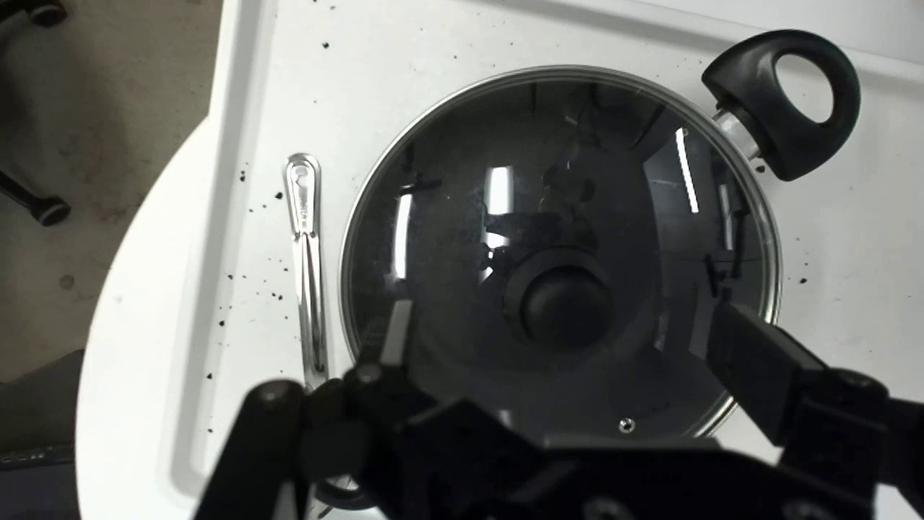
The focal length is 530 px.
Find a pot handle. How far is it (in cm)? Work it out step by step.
Pixel: (797, 141)
Endpoints: (746, 40), (839, 148)
Apparent size = √((839 − 746)² + (148 − 40)²) = 143 px
Physical size ≈ 7.8 cm
Distance from the camera = focal length × physical size / apparent size = 530 × 7.8 / 143 = 28.9 cm
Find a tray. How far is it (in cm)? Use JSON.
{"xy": [344, 66], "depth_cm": 41.4}
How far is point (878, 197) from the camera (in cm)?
40.2
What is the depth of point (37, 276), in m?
1.356
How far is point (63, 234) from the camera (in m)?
1.333
